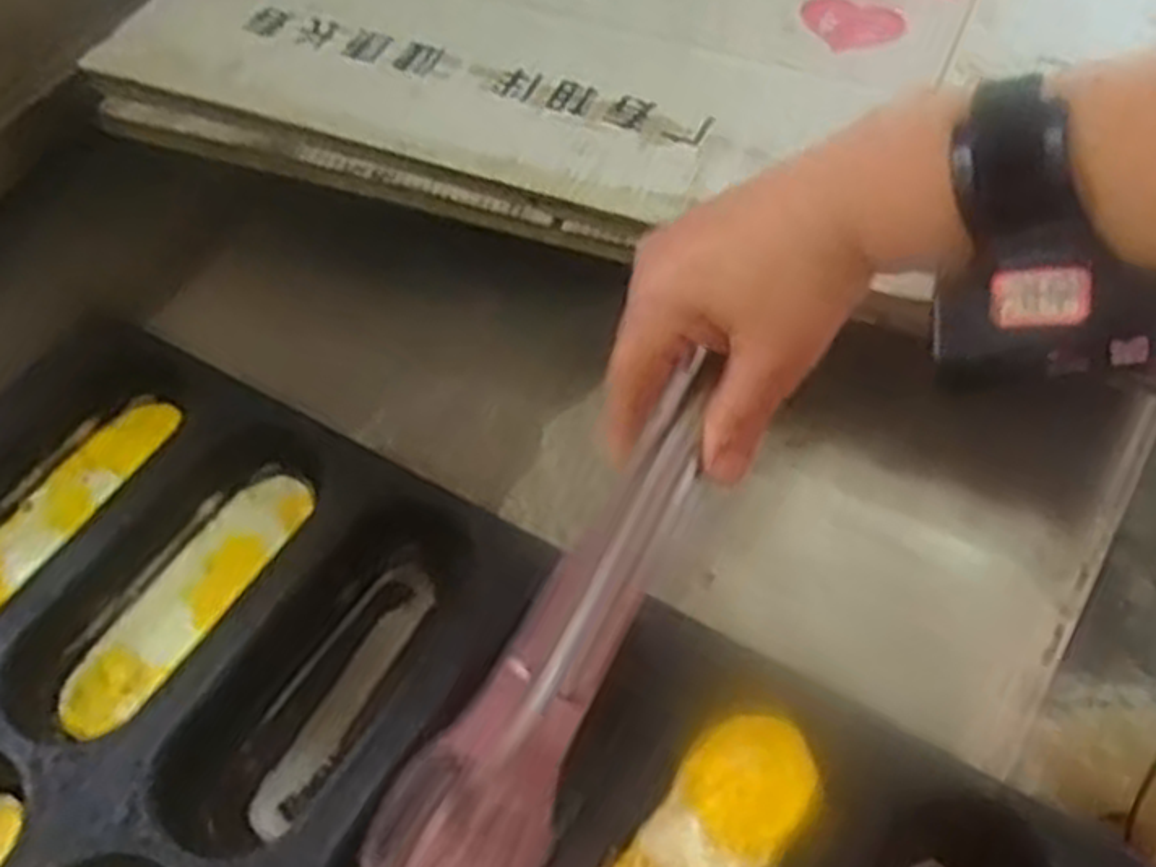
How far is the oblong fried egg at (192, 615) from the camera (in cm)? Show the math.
Edges: (295, 477), (66, 735)
Actual span ≈ 17.1 cm
Span in the image = sqrt((295 - 66)^2 + (735 - 477)^2) = 345 px
Focal length ≈ 1180 px
Depth = focal length * actual span / span in the image = 1180 * 17.1 / 345 = 58.5 cm
